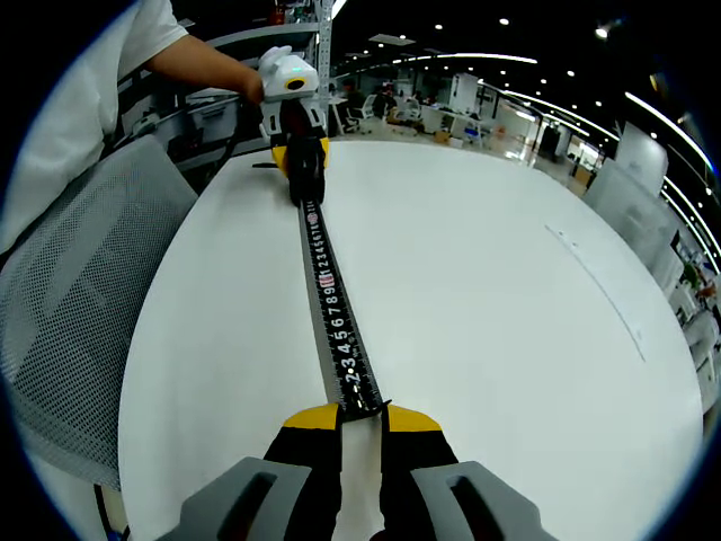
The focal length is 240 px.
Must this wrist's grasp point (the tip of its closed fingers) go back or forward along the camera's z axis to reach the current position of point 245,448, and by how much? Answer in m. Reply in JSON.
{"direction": "back", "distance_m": 0.025}

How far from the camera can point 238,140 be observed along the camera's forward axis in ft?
3.03

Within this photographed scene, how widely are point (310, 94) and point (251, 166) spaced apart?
239 mm

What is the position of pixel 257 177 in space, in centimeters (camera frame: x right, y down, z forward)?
(-20.0, -20.0, 38.2)

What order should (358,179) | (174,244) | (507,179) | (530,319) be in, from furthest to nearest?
1. (507,179)
2. (358,179)
3. (174,244)
4. (530,319)

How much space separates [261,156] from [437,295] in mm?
548

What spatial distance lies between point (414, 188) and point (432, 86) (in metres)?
5.82

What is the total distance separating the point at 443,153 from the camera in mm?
549

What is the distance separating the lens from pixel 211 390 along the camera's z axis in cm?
12.1

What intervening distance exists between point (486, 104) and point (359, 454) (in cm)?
618.5

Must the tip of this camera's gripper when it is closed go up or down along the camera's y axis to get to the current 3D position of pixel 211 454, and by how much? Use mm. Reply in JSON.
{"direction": "down", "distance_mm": 39}

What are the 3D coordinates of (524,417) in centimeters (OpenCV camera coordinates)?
(10.8, 9.0, 11.7)

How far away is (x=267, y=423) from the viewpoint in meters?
0.11

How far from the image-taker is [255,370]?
137mm

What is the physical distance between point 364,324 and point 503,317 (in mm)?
116

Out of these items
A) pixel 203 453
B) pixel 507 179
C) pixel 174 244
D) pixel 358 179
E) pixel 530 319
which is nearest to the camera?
pixel 203 453

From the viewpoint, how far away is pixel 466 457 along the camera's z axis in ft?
0.34

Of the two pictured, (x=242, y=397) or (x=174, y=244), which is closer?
(x=242, y=397)

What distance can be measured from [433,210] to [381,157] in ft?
0.84

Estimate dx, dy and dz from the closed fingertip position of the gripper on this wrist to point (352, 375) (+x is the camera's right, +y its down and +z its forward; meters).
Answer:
(-0.011, -0.008, 0.008)

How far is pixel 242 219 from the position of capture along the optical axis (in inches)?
10.82

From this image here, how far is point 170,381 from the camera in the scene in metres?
0.12

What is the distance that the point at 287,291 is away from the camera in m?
0.19

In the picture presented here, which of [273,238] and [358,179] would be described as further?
[358,179]

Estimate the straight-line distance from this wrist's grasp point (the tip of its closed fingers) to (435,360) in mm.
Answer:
51

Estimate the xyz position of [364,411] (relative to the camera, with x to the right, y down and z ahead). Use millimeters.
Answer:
(0, 67, 113)

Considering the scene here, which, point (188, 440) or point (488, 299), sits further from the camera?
point (488, 299)
